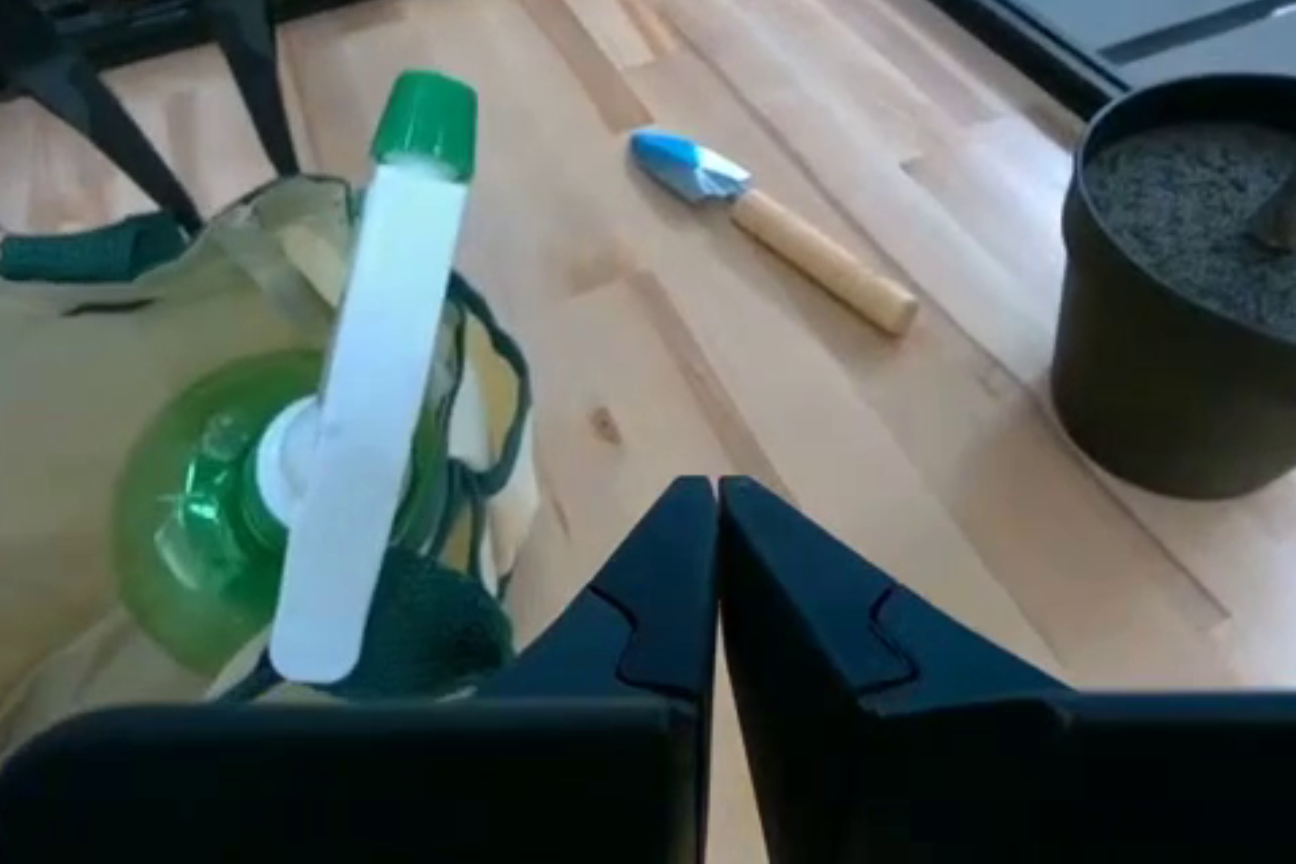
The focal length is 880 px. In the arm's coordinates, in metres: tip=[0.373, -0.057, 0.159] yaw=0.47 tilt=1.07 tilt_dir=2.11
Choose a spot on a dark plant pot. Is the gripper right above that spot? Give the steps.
Dark plant pot: at (1200, 403)
Where the gripper would land: (757, 848)
Gap right in the picture ≈ 0.134 m
Gap up in the picture ≈ 0.098 m
Picture right, in the arm's axes = (cos(yaw), sin(yaw)) = (cos(0.47), sin(0.47)) = (0.892, 0.453)
Picture up, in the arm's axes = (-sin(yaw), cos(yaw)) = (-0.453, 0.892)
Move = gap right × picture right + gap up × picture up = 0.134 × (0.892, 0.453) + 0.098 × (-0.453, 0.892) = (0.075, 0.148) m
New position = tip + move = (0.373, -0.057) + (0.075, 0.148) = (0.448, 0.091) m
Length of the move = √(0.075² + 0.148²) = 0.166 m
Lined up (within 0.02 m)? 0.166 ≥ 0.02, so no
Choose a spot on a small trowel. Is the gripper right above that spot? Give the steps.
Small trowel: at (700, 176)
Where the gripper would land: (757, 848)
Gap right in the picture ≈ -0.004 m
Gap up in the picture ≈ 0.270 m
Picture right, in the arm's axes = (cos(yaw), sin(yaw)) = (cos(0.47), sin(0.47)) = (0.892, 0.453)
Picture up, in the arm's axes = (-sin(yaw), cos(yaw)) = (-0.453, 0.892)
Move = gap right × picture right + gap up × picture up = -0.004 × (0.892, 0.453) + 0.270 × (-0.453, 0.892) = (-0.126, 0.239) m
New position = tip + move = (0.373, -0.057) + (-0.126, 0.239) = (0.247, 0.182) m
Length of the move = √((-0.126)² + 0.239²) = 0.270 m
Lined up (within 0.02 m)? 0.270 ≥ 0.02, so no
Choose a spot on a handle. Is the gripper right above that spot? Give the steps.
Handle: at (857, 284)
Where the gripper would land: (757, 848)
Gap right in the picture ≈ 0.055 m
Gap up in the picture ≈ 0.197 m
Picture right, in the arm's axes = (cos(yaw), sin(yaw)) = (cos(0.47), sin(0.47)) = (0.892, 0.453)
Picture up, in the arm's axes = (-sin(yaw), cos(yaw)) = (-0.453, 0.892)
Move = gap right × picture right + gap up × picture up = 0.055 × (0.892, 0.453) + 0.197 × (-0.453, 0.892) = (-0.040, 0.201) m
New position = tip + move = (0.373, -0.057) + (-0.040, 0.201) = (0.333, 0.144) m
Length of the move = √((-0.040)² + 0.201²) = 0.205 m
Lined up (within 0.02 m)? 0.205 ≥ 0.02, so no
